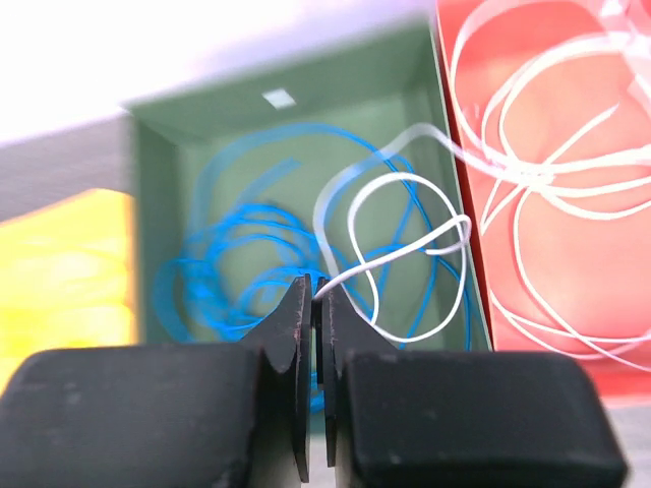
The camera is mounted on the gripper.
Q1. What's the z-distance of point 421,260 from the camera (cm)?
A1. 24.7 cm

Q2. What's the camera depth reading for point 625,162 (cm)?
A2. 22.9 cm

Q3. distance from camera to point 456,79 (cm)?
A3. 25.8 cm

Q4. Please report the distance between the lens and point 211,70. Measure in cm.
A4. 28.2 cm

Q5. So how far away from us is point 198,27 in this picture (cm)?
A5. 24.1 cm

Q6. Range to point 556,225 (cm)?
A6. 23.2 cm

